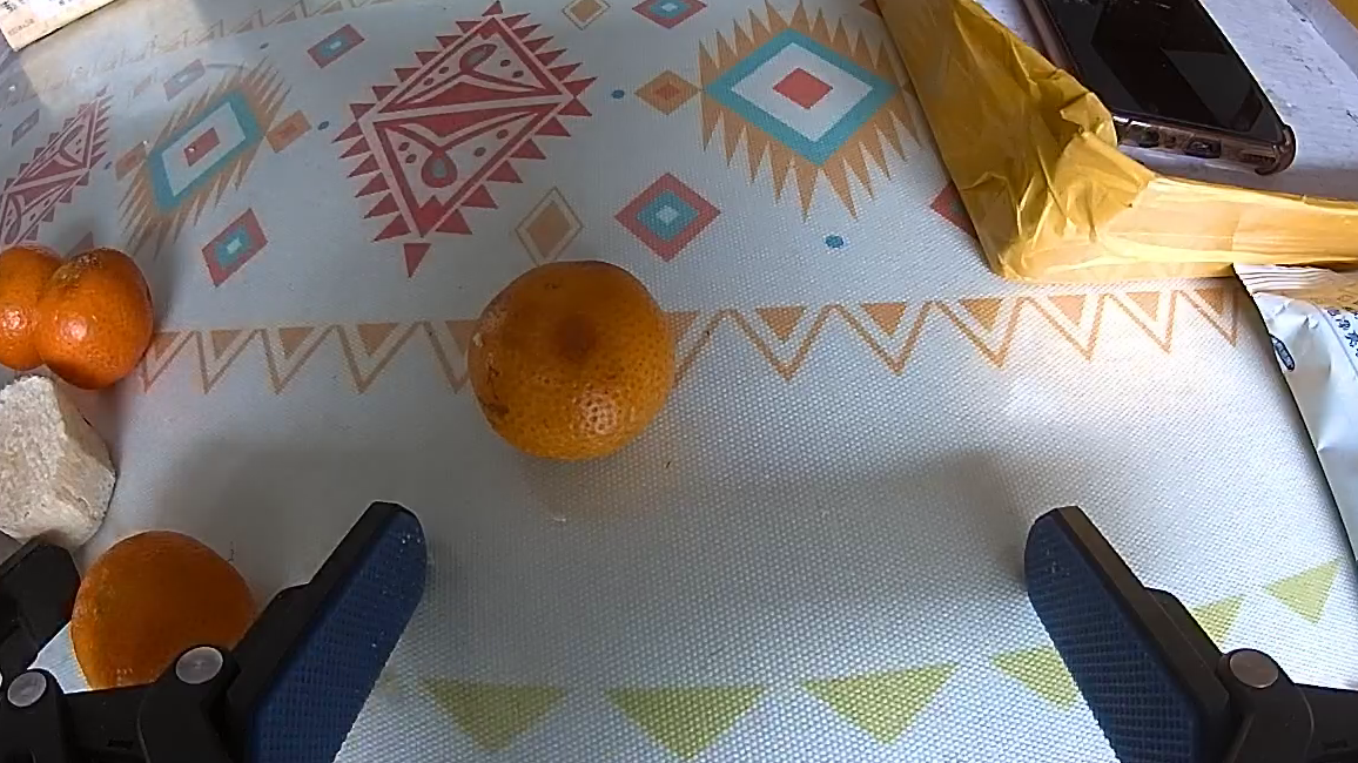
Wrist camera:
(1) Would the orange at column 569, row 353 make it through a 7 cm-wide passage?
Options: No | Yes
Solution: Yes
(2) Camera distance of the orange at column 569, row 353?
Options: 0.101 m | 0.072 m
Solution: 0.101 m
